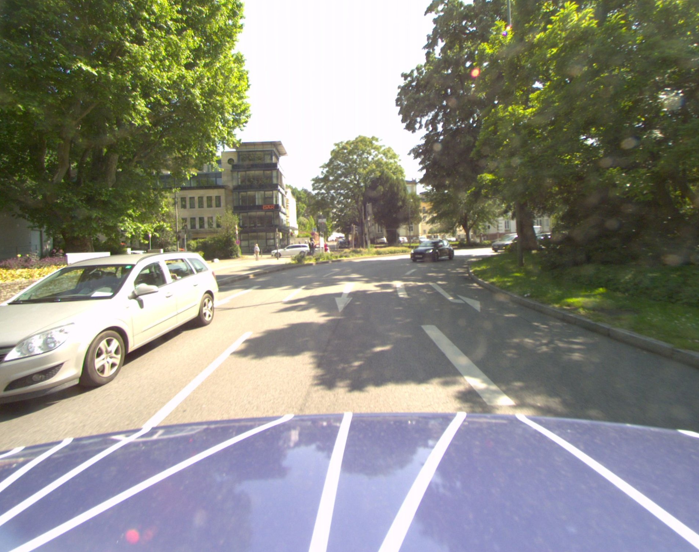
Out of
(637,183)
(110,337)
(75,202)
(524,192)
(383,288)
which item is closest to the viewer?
(110,337)

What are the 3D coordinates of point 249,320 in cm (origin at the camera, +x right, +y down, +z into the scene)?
(-223, 97, 758)

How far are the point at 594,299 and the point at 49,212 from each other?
101ft

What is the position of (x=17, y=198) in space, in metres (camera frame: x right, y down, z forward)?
(-21.41, -5.02, 21.22)

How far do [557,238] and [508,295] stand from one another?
134 inches

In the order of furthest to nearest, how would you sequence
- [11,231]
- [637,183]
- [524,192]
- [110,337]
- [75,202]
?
[11,231] > [75,202] > [524,192] > [637,183] > [110,337]

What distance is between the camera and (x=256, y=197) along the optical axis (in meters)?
57.6

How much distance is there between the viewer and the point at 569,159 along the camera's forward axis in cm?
760

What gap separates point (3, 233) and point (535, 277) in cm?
3255

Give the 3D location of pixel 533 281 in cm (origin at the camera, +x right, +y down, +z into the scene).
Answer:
(566, 15, 1035)

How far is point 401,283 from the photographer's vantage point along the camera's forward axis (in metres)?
12.6

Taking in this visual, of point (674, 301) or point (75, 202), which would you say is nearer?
point (674, 301)

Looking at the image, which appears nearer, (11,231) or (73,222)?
(73,222)

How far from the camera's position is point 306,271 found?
18760 mm

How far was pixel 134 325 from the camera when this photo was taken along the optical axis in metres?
4.54

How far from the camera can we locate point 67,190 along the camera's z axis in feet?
84.1

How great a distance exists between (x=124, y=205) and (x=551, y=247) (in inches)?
1041

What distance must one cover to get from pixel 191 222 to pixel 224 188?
7.51 metres

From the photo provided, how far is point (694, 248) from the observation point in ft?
29.9

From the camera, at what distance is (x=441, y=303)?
8665 mm

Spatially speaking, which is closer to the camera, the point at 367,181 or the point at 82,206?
the point at 82,206

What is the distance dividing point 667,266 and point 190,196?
56899mm

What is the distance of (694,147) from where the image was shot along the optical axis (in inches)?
213
